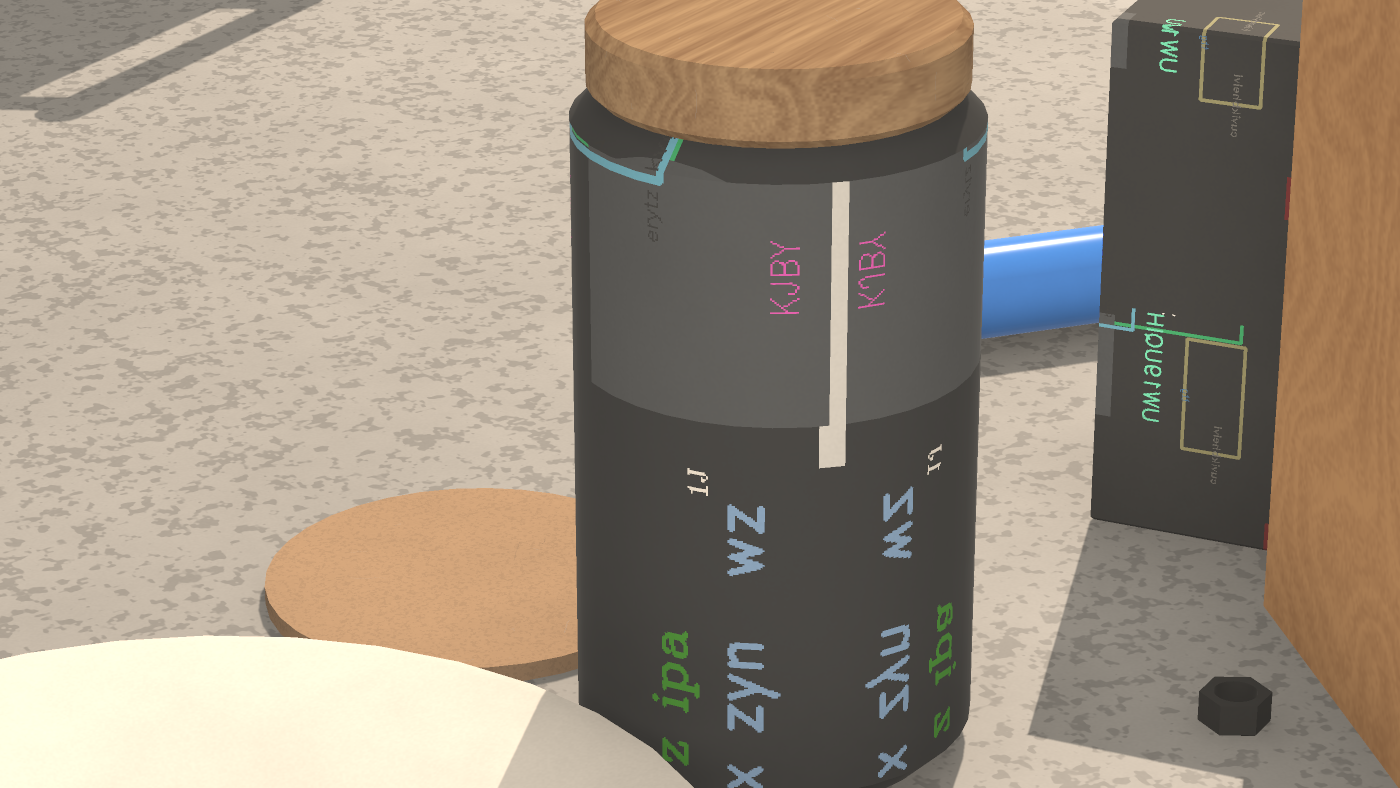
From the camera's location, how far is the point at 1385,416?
723mm

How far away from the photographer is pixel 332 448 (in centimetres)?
88.2

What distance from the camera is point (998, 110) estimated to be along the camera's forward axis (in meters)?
1.107

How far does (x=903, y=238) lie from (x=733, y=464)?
0.173ft

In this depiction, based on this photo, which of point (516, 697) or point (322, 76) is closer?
point (516, 697)

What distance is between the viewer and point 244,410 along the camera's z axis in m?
0.903

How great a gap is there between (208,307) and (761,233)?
0.324m

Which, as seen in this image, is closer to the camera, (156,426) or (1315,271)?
(1315,271)

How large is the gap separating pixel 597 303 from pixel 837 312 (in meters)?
0.048

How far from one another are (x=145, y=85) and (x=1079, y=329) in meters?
0.330

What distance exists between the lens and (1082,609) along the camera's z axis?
2.635 ft

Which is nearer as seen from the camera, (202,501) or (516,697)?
(516,697)

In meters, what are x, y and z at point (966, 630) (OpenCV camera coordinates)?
(0.052, 0.047, 0.733)

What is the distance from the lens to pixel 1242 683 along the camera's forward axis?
2.486 ft

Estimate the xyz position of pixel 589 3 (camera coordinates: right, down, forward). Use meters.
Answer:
(-0.036, -0.126, 1.206)

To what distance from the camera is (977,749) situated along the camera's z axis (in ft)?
2.447

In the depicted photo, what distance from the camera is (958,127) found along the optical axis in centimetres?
68.7
